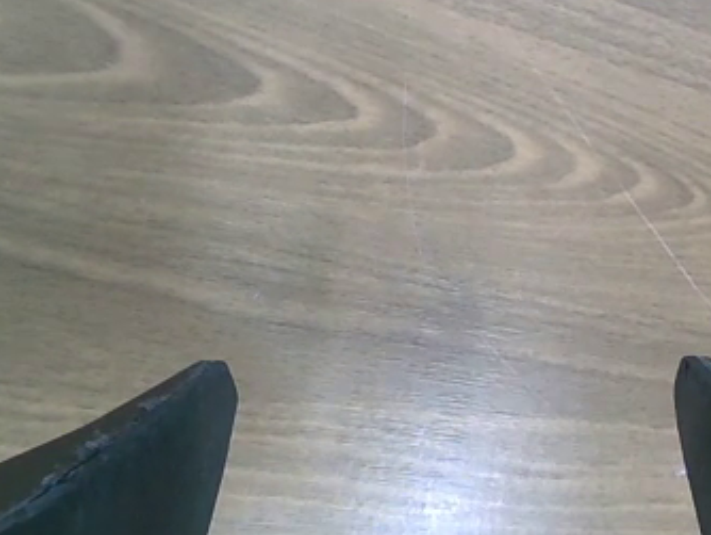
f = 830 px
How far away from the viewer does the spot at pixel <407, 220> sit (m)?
The spot at pixel <407, 220> sits about 0.239 m away.

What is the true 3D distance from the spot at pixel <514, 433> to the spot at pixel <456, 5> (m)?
Roughly 0.129 m.

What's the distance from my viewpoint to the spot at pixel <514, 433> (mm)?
Somewhere near 244 mm.

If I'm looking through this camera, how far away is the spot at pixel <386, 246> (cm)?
Looks like 23.7 cm.

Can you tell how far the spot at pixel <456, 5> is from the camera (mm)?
That's 246 mm.

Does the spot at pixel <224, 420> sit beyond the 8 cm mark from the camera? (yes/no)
Yes

